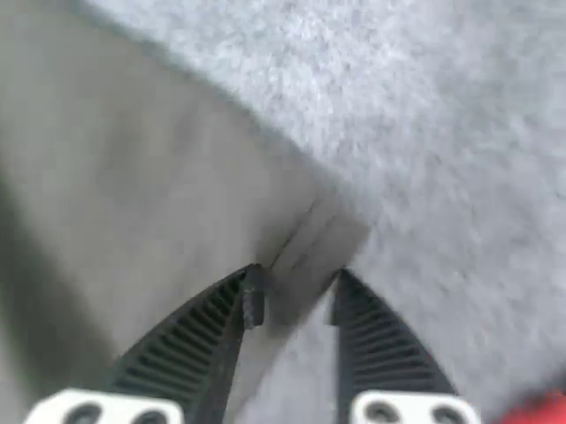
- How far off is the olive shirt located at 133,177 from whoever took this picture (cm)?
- 13.3 cm.
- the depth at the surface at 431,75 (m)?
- 0.139 m.
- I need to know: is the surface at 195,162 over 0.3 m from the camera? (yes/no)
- No.
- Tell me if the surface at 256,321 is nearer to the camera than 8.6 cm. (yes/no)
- No.
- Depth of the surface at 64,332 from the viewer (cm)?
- 13.6 cm.
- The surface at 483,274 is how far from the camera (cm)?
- 15.9 cm.
